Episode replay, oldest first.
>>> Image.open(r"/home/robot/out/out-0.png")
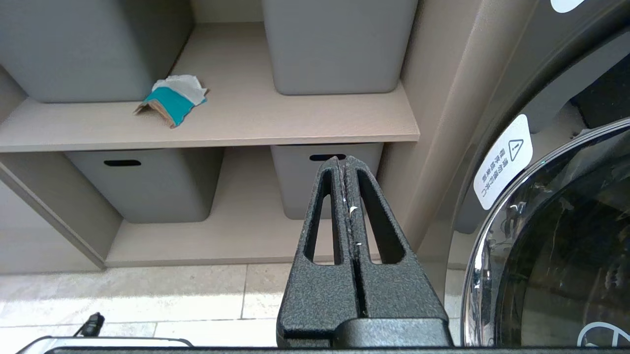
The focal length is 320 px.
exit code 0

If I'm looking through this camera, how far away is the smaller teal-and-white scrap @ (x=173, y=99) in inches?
22.9 inches

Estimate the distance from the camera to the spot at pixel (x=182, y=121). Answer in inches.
22.7 inches

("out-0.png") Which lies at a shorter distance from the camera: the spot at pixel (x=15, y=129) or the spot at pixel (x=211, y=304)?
the spot at pixel (x=15, y=129)

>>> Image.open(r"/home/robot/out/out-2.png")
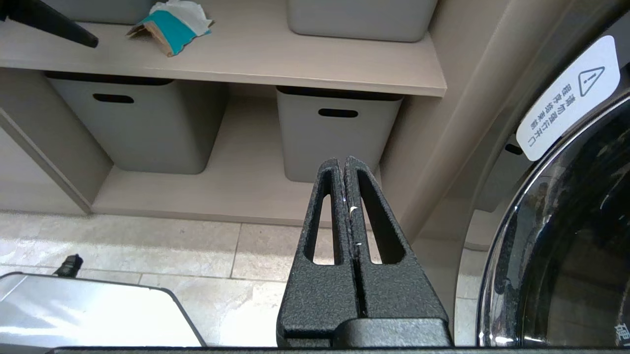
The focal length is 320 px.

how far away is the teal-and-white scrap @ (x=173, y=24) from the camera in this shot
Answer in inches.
20.3 inches

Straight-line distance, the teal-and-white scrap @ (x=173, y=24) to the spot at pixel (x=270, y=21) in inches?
6.7 inches

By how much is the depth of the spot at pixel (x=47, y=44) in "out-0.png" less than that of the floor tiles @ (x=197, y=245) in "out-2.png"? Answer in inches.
12.2 inches

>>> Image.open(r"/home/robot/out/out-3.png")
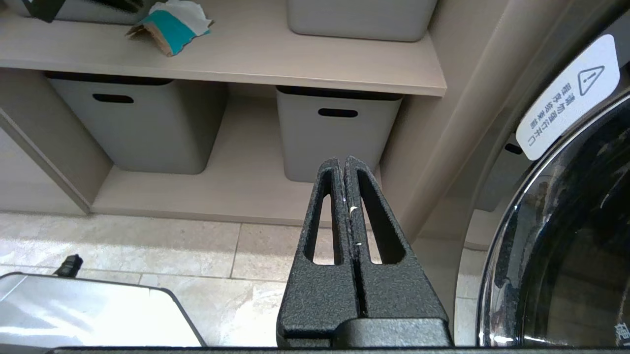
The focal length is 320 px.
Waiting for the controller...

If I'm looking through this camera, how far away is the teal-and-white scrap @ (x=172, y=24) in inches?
20.1 inches

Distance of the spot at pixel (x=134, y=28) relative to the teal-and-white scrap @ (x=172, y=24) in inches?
2.3 inches

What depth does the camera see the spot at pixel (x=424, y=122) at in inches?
23.3 inches

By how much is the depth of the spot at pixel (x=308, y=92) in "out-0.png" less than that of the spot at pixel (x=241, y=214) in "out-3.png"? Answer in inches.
7.9 inches

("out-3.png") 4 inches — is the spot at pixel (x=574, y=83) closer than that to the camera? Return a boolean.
false

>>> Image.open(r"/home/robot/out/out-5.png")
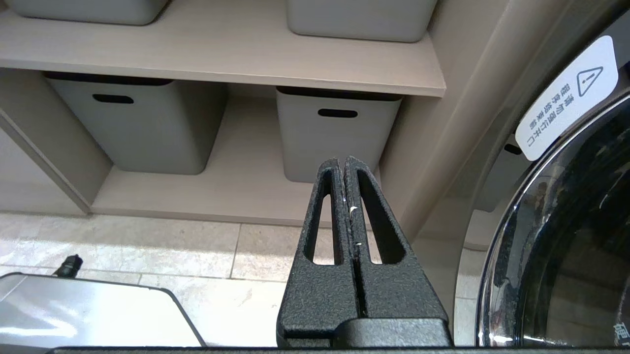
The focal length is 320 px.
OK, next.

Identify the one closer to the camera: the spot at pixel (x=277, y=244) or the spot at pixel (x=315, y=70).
the spot at pixel (x=315, y=70)

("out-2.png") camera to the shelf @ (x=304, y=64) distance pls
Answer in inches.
20.4 inches

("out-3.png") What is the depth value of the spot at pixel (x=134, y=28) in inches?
19.7 inches

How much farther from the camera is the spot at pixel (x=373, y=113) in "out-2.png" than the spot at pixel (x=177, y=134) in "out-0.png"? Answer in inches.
4.7 inches

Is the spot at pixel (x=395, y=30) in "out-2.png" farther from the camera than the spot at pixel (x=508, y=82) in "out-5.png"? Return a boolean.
true

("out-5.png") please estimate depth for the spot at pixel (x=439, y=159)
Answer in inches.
21.9 inches

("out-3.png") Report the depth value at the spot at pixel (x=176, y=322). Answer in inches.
18.0 inches

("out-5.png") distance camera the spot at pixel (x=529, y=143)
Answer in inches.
10.6 inches

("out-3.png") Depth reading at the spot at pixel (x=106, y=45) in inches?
19.9 inches

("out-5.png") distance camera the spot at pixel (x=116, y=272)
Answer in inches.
29.2 inches

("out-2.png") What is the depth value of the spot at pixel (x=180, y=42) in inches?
20.2 inches

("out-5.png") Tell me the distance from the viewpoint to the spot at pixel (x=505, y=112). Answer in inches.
15.0 inches

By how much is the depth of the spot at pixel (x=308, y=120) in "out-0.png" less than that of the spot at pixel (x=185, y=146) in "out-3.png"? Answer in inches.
7.5 inches

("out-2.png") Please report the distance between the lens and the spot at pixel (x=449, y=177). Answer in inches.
22.8 inches

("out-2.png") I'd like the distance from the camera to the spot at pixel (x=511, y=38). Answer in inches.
14.9 inches

